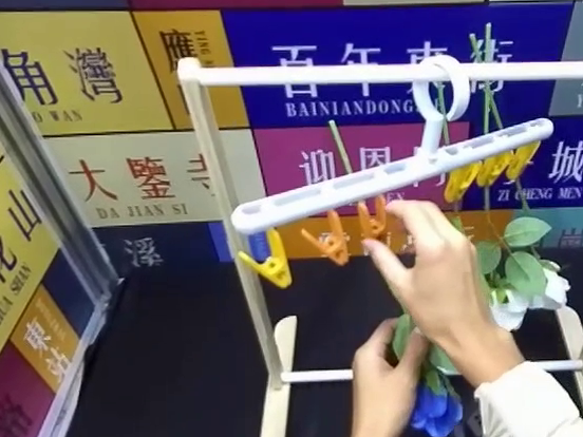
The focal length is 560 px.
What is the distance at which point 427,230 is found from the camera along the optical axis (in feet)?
1.422

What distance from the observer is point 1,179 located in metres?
0.827

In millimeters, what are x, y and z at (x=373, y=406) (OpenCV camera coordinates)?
(70, 164, 473)

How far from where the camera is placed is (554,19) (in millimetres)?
649

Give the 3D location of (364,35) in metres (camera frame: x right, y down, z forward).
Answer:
(0.090, -0.224, 0.695)

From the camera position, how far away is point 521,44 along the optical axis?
677 millimetres

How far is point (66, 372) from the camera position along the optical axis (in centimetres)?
92.3

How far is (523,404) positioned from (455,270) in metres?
0.113

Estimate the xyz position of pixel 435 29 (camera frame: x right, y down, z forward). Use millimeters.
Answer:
(176, -233, 682)

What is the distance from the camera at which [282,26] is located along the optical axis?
700mm

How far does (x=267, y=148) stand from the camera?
844 mm

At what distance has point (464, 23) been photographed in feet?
2.192

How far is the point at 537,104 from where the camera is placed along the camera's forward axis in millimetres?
740
